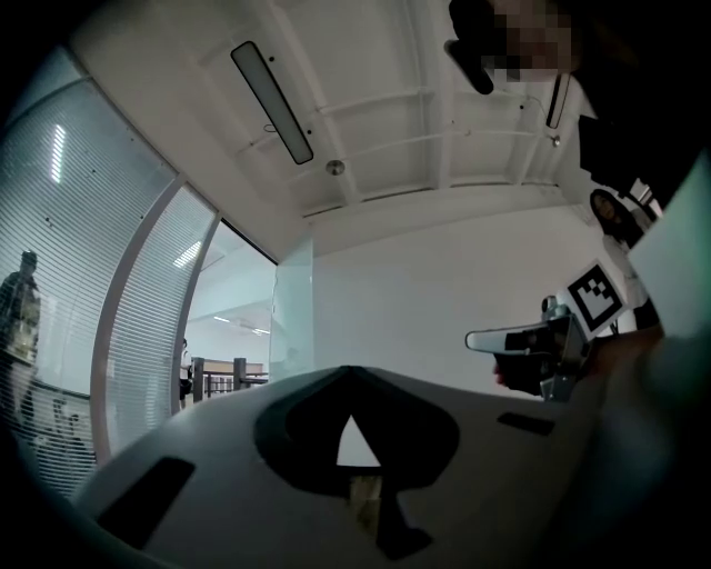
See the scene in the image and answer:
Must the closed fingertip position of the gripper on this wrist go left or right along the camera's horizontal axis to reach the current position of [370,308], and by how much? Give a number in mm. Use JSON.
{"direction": "right", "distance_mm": 160}

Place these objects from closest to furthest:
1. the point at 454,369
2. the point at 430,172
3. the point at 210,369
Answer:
1. the point at 454,369
2. the point at 430,172
3. the point at 210,369

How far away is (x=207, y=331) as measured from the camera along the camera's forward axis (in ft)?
10.33

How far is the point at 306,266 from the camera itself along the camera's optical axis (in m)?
1.26

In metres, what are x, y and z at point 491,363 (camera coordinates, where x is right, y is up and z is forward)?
(1.246, -0.718, 1.181)

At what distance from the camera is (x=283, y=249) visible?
207.0 cm

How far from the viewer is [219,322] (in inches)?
134.48

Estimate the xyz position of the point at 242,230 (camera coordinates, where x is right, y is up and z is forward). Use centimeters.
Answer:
(-108.4, 53.1, 140.8)

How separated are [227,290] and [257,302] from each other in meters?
0.97

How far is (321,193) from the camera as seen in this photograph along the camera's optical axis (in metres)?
2.55

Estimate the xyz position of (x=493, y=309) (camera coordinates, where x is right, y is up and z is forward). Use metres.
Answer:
(1.368, -0.240, 1.352)

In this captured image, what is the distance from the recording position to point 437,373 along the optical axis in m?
1.30

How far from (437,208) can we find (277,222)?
7.387 feet

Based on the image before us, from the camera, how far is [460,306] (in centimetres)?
146.5

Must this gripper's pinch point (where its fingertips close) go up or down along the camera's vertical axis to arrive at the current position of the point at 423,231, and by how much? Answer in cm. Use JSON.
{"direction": "up", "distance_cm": 70.8}

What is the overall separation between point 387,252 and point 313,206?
1.71m

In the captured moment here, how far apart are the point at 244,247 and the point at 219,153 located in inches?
88.72

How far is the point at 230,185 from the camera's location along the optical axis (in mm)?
1258

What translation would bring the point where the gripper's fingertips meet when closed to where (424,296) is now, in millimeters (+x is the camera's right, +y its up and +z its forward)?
(703, -59, 1495)

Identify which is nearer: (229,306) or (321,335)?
(321,335)

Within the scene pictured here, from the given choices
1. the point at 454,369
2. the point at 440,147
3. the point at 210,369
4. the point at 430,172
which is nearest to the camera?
the point at 454,369

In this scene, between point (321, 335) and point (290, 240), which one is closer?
point (321, 335)

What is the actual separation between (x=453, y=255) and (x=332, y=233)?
1688 millimetres

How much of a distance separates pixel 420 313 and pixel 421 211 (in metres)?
1.54

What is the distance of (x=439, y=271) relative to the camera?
1658 mm

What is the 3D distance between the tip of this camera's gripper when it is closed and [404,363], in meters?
1.54

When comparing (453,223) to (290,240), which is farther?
(290,240)
